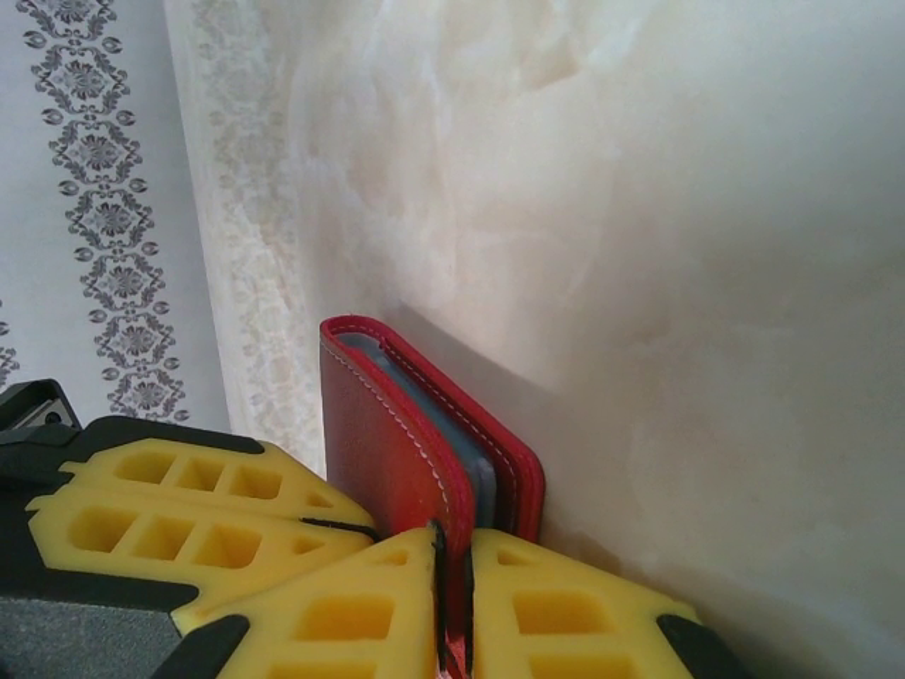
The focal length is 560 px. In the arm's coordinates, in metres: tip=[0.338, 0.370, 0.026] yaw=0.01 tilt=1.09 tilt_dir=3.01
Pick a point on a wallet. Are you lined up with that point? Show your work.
Wallet: pixel (416, 451)
Spot straight below the gripper: (522, 531)
Offset right in the image ≈ -0.010 m
Offset up in the image ≈ 0.016 m
Image right, in the arm's axes = (cos(yaw), sin(yaw)) = (cos(0.01), sin(0.01)) = (1.000, 0.010)
Image up, in the arm's axes = (-sin(yaw), cos(yaw)) = (-0.010, 1.000)
Move = offset right · image right + offset up · image up = -0.010 · (1.000, 0.010) + 0.016 · (-0.010, 1.000) = (-0.010, 0.016) m
Goal = tip + move = (0.338, 0.370) + (-0.010, 0.016) = (0.328, 0.386) m
Distance to move = √((-0.010)² + 0.016²) = 0.019 m
Lined up (within 0.02 m)? 0.019 < 0.02, so yes
